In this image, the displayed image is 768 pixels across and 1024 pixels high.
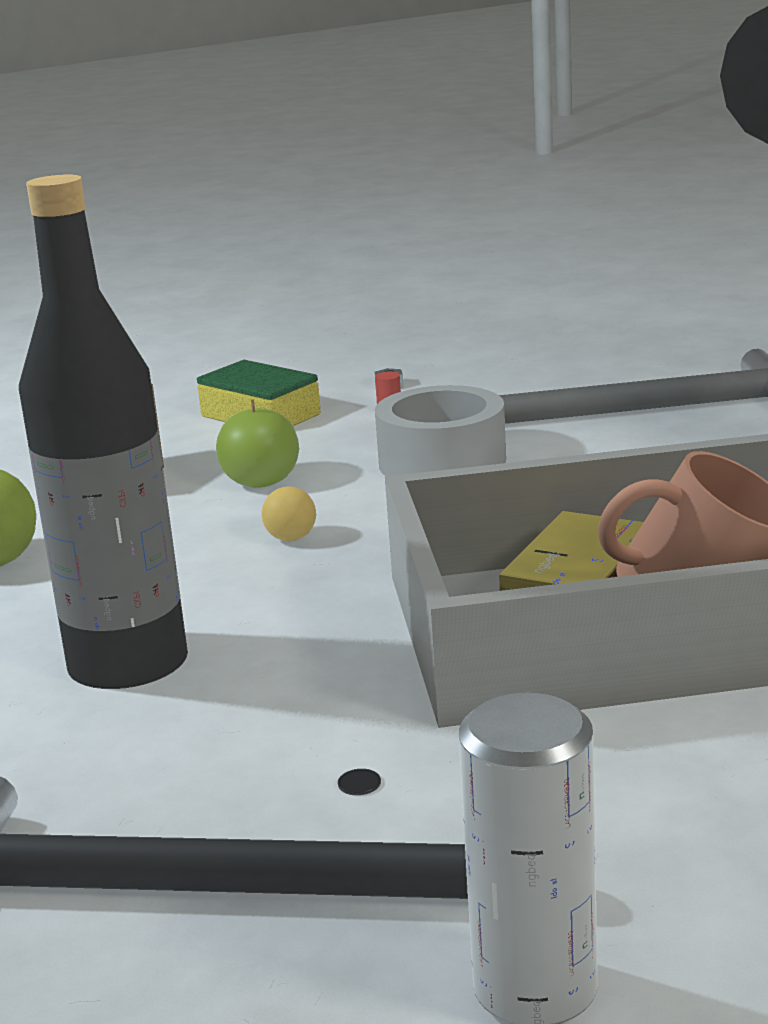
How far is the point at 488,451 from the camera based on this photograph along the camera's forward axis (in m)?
1.19

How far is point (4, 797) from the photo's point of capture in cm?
78.3

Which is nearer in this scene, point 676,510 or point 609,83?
point 676,510

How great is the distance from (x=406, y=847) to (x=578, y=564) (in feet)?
0.89

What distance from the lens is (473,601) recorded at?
83.0 centimetres

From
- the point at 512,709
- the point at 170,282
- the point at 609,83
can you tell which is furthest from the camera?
the point at 609,83

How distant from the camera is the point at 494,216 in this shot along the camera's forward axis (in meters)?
2.05

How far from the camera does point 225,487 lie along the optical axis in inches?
47.73

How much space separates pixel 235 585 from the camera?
3.424 feet

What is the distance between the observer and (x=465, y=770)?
1.957ft

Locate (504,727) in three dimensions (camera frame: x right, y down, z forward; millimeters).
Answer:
(47, 85, 596)

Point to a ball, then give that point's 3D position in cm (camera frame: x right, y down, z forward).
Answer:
(288,513), at (-6.8, 0.1, 108.2)

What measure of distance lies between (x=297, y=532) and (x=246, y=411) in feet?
0.49

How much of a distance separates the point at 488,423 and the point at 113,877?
55.8 centimetres

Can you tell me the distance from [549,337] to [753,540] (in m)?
0.70

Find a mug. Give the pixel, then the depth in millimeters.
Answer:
(692,518), 857 millimeters

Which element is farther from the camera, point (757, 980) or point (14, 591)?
point (14, 591)

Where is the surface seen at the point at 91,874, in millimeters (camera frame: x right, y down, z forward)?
(-140, 173, 725)

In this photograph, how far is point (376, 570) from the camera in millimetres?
1050
